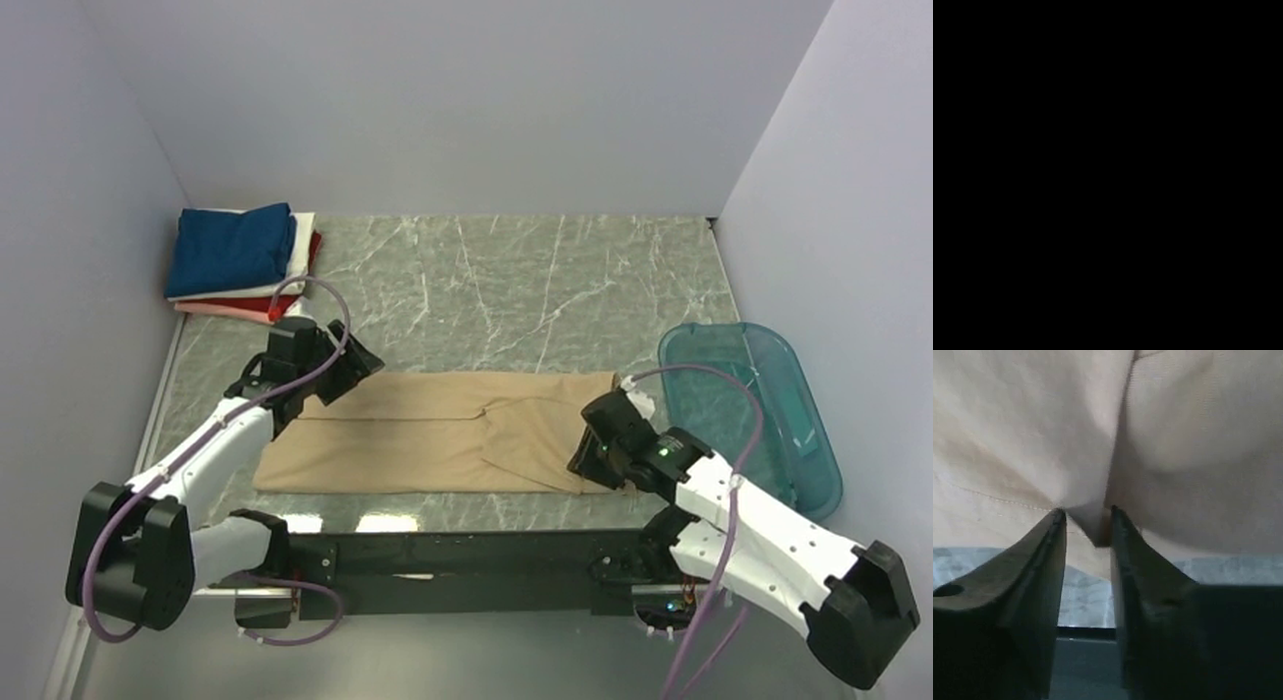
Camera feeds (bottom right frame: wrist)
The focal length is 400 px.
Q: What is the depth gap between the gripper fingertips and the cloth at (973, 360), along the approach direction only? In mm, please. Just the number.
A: 40
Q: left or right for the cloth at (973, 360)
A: left
